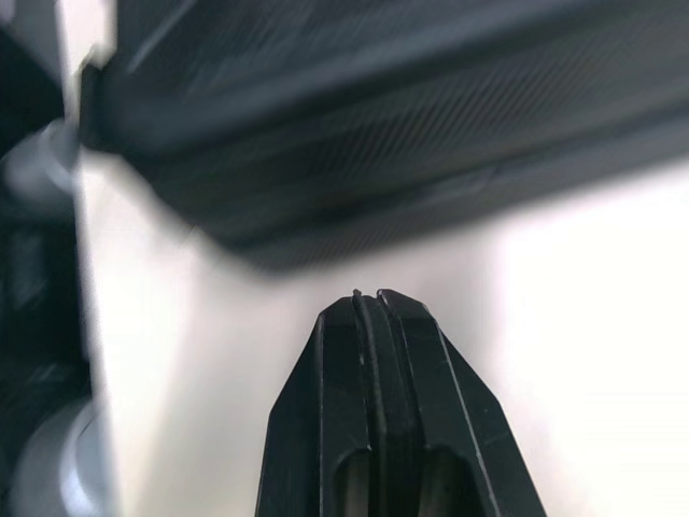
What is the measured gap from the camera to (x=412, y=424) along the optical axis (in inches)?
2.15

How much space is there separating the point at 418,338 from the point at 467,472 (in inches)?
0.70

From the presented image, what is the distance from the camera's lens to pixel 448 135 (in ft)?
0.254

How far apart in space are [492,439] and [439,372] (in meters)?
0.010

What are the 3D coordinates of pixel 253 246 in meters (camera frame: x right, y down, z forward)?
(-0.024, -0.004, 0.113)

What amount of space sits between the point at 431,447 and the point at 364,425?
0.011 meters

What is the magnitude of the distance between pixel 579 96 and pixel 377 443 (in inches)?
2.70

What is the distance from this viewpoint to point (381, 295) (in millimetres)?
79

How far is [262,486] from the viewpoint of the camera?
0.050 metres

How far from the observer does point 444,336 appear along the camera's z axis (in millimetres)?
65

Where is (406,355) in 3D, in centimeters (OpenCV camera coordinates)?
(0.8, 1.3, 5.8)

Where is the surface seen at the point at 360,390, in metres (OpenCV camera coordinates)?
(0.002, 0.018, 0.059)

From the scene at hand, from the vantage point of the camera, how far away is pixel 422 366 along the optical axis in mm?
56

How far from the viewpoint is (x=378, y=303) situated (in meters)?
0.074

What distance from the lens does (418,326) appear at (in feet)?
0.202

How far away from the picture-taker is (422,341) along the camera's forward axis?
5.8 cm
